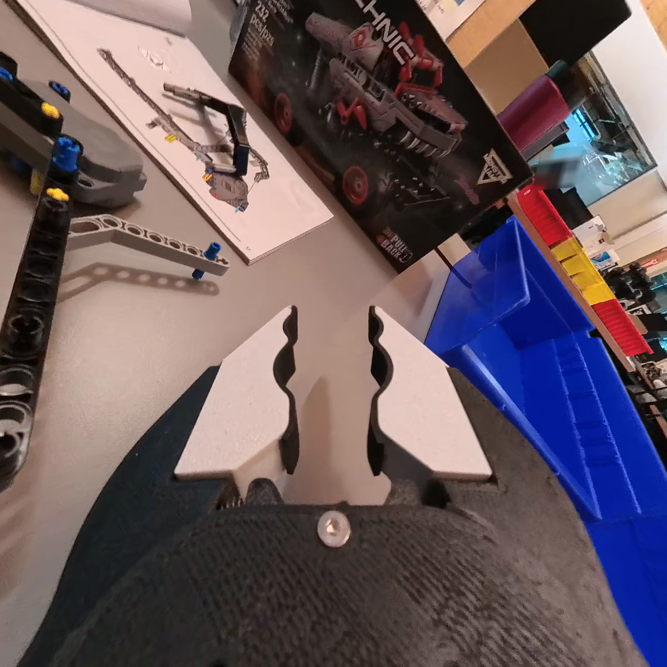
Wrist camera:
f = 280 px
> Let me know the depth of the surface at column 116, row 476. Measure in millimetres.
61mm.
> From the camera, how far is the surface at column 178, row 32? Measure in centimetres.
23.5cm.
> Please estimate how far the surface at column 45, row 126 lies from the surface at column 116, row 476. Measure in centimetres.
13.0cm.
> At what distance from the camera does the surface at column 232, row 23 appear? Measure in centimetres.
30.6cm.
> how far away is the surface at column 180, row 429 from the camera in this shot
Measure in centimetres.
7.1cm.
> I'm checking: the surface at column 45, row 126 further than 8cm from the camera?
Yes.
